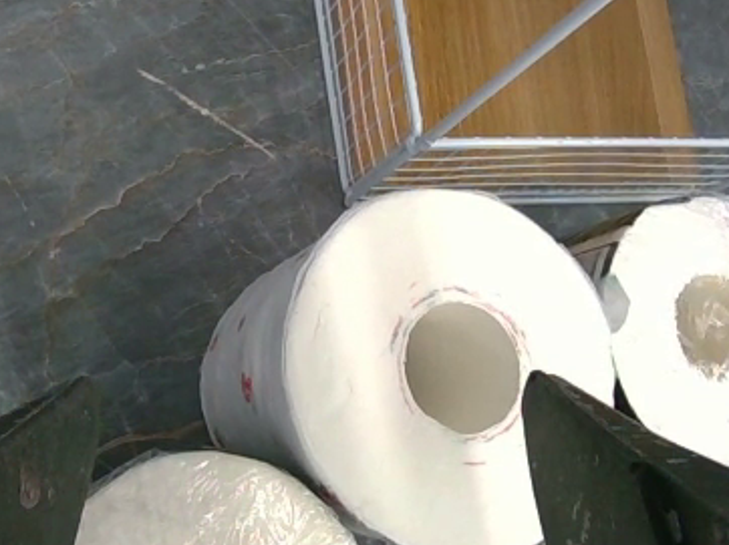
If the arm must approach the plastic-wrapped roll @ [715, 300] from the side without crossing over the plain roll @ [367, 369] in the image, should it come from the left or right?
Right

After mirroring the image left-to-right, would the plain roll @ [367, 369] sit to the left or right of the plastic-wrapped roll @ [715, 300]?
Right

